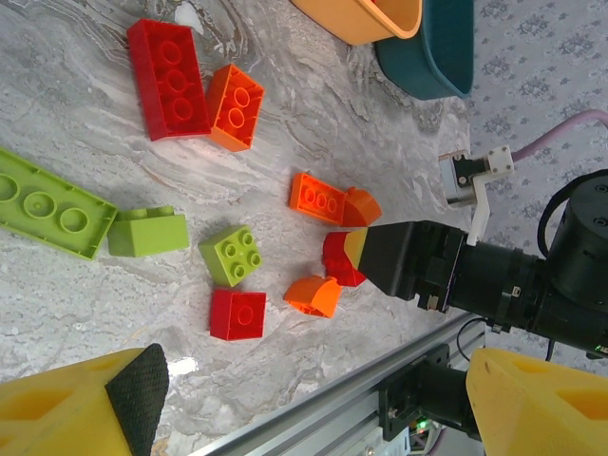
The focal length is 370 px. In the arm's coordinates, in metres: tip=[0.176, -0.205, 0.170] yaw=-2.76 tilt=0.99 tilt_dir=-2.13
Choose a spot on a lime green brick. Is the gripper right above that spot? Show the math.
Lime green brick: at (231, 254)
Spot straight below the gripper: (79, 308)
Gap right in the picture ≈ 0.083 m
Gap up in the picture ≈ 0.029 m
Picture right, in the arm's axes = (cos(yaw), sin(yaw)) = (cos(-2.76), sin(-2.76)) = (-0.928, -0.372)
Picture up, in the arm's axes = (-sin(yaw), cos(yaw)) = (0.372, -0.928)
Move = gap right × picture right + gap up × picture up = 0.083 × (-0.928, -0.372) + 0.029 × (0.372, -0.928) = (-0.066, -0.058) m
New position = tip + move = (0.176, -0.205) + (-0.066, -0.058) = (0.110, -0.263) m
Distance to move = √((-0.066)² + (-0.058)²) = 0.088 m
Lined up (within 0.02 m)? 0.088 ≥ 0.02, so no
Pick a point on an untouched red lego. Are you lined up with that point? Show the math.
Untouched red lego: at (161, 47)
Spot straight below the gripper: (79, 308)
Gap right in the picture ≈ 0.027 m
Gap up in the picture ≈ 0.146 m
Picture right, in the arm's axes = (cos(yaw), sin(yaw)) = (cos(-2.76), sin(-2.76)) = (-0.928, -0.372)
Picture up, in the arm's axes = (-sin(yaw), cos(yaw)) = (0.372, -0.928)
Move = gap right × picture right + gap up × picture up = 0.027 × (-0.928, -0.372) + 0.146 × (0.372, -0.928) = (0.029, -0.146) m
New position = tip + move = (0.176, -0.205) + (0.029, -0.146) = (0.205, -0.351) m
Distance to move = √(0.029² + (-0.146)²) = 0.149 m
Lined up (within 0.02 m)? 0.149 ≥ 0.02, so no
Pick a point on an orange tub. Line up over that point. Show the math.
Orange tub: at (357, 21)
Spot straight below the gripper: (79, 308)
Gap right in the picture ≈ 0.193 m
Gap up in the picture ≈ 0.233 m
Picture right, in the arm's axes = (cos(yaw), sin(yaw)) = (cos(-2.76), sin(-2.76)) = (-0.928, -0.372)
Picture up, in the arm's axes = (-sin(yaw), cos(yaw)) = (0.372, -0.928)
Move = gap right × picture right + gap up × picture up = 0.193 × (-0.928, -0.372) + 0.233 × (0.372, -0.928) = (-0.092, -0.288) m
New position = tip + move = (0.176, -0.205) + (-0.092, -0.288) = (0.084, -0.493) m
Distance to move = √((-0.092)² + (-0.288)²) = 0.302 m
Lined up already (within 0.02 m)? 0.302 ≥ 0.02, so no
